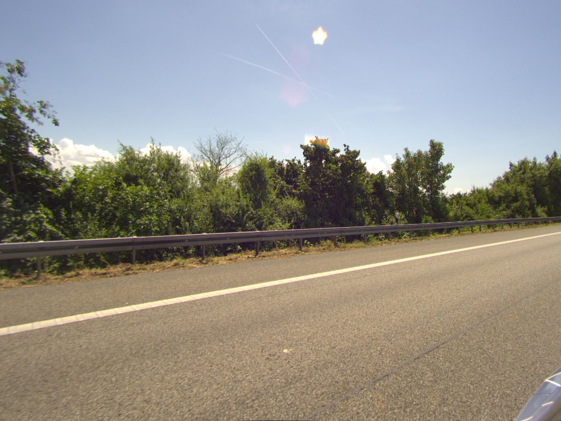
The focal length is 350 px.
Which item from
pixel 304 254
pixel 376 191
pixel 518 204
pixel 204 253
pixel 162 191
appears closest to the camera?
pixel 204 253

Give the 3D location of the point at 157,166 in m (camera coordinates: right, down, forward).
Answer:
(-4.58, -1.58, 12.91)

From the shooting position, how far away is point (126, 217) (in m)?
11.0

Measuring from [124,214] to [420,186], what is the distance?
20076mm

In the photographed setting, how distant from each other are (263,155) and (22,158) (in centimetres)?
874

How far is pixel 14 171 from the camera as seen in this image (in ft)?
31.7

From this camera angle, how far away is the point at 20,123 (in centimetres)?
980

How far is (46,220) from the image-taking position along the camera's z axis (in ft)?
31.3

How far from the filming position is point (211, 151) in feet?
53.2

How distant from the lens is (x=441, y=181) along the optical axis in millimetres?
26852

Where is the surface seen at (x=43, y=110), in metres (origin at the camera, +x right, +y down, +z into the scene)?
(-7.13, -2.89, 10.37)

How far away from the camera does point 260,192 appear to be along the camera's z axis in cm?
1507

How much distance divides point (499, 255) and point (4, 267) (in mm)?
13962

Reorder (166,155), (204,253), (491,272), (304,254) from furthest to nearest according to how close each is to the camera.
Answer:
(166,155), (304,254), (204,253), (491,272)

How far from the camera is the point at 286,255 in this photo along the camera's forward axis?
1088 centimetres

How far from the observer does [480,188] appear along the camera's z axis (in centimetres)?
3727

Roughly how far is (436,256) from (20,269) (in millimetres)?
11610

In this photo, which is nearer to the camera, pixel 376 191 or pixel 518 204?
pixel 376 191

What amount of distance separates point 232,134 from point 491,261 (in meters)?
11.2

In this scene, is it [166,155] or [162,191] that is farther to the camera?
[166,155]

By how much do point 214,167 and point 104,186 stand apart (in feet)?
17.0

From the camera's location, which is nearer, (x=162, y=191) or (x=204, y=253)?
(x=204, y=253)

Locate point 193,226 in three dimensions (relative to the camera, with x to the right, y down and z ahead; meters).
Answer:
(-3.07, 0.54, 12.20)
